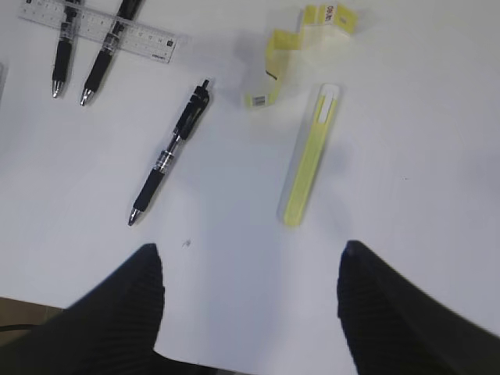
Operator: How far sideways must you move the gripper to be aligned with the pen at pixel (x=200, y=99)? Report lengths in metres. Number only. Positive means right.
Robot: -0.038
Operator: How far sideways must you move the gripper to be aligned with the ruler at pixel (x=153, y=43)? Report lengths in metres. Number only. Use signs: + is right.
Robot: -0.082
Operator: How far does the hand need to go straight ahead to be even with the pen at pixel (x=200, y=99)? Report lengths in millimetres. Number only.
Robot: 241
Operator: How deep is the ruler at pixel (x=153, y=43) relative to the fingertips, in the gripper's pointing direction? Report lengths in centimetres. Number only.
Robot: 27.6
